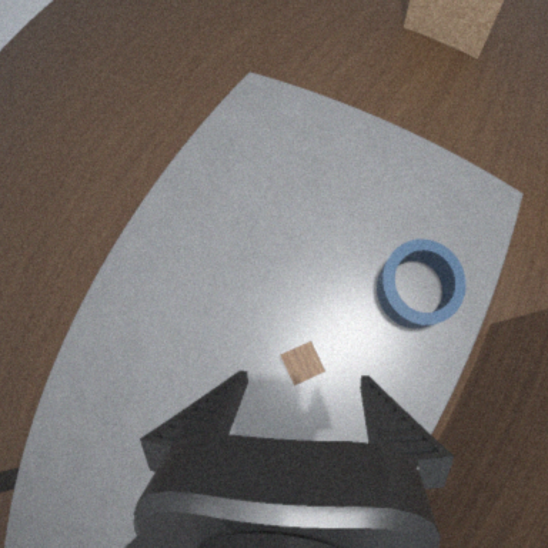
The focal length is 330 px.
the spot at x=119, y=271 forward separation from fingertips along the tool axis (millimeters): 256
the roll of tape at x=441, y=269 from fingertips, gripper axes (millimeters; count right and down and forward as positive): 161, -20, 240
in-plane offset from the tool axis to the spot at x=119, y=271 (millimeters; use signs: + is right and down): -293, -13
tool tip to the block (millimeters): 190
